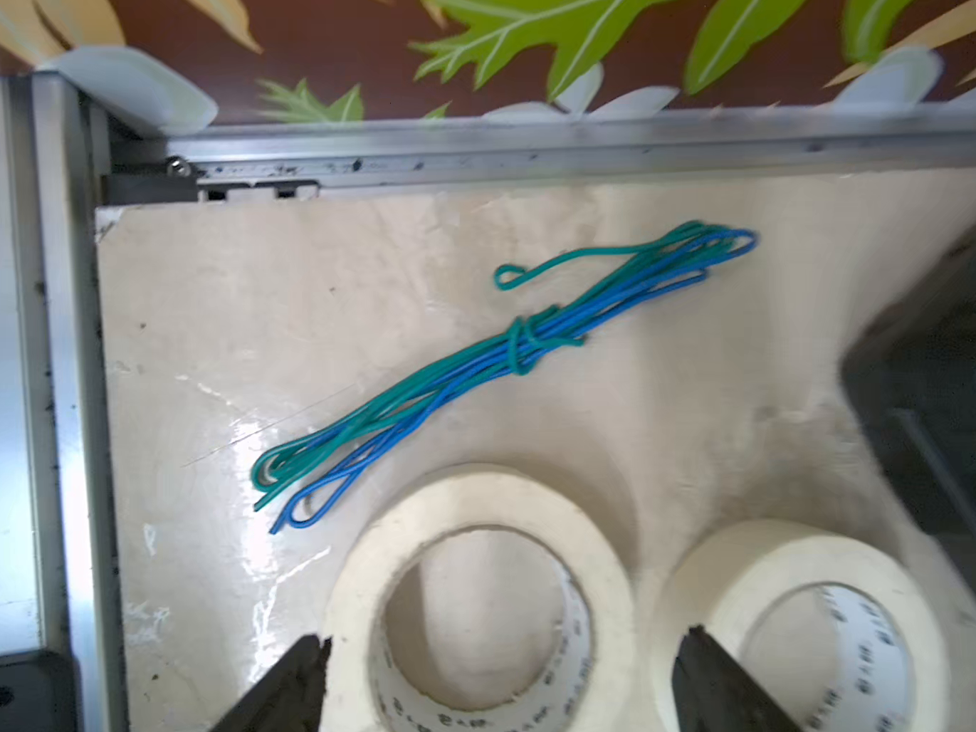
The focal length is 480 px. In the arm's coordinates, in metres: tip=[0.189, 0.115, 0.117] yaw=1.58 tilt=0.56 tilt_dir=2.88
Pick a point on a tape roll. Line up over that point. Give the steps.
Tape roll: pixel (874, 718)
Where the gripper would land: (469, 538)
Error right in the picture ≈ 0.169 m
Error up in the picture ≈ -0.073 m
Picture right, in the arm's axes = (cos(yaw), sin(yaw)) = (cos(1.58), sin(1.58)) = (-0.009, 1.000)
Picture up, in the arm's axes = (-sin(yaw), cos(yaw)) = (-1.000, -0.009)
Move = error right × picture right + error up × picture up = 0.169 × (-0.009, 1.000) + (-0.073) × (-1.000, -0.009) = (0.071, 0.170) m
New position = tip + move = (0.189, 0.115) + (0.071, 0.170) = (0.260, 0.285) m
Distance to move = √(0.071² + 0.170²) = 0.184 m
Lined up before moving (within 0.02 m)? 0.184 ≥ 0.02, so no
